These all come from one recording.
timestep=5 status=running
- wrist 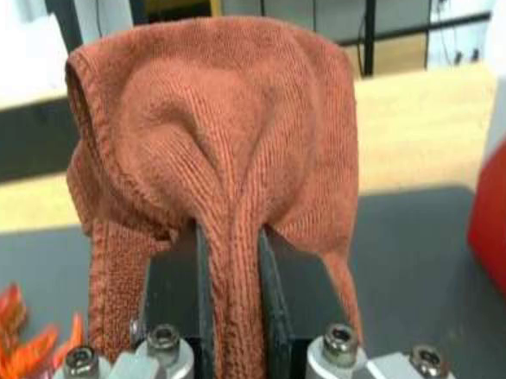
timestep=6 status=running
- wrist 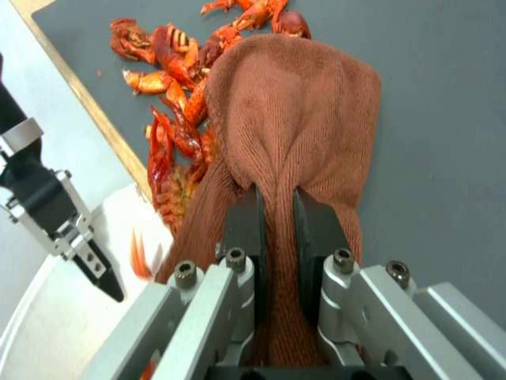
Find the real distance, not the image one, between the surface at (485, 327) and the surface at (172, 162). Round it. 18 cm
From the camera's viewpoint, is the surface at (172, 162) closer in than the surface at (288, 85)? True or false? False
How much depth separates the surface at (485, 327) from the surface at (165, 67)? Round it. By about 18 cm.
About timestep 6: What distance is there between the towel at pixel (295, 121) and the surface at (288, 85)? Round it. Roughly 3 cm in a straight line.
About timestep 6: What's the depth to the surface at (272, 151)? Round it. Roughly 14 cm from the viewpoint.
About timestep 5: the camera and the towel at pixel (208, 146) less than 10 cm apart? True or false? False
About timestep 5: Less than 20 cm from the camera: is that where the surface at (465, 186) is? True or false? False
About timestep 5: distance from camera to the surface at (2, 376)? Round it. Estimated at 25 cm.
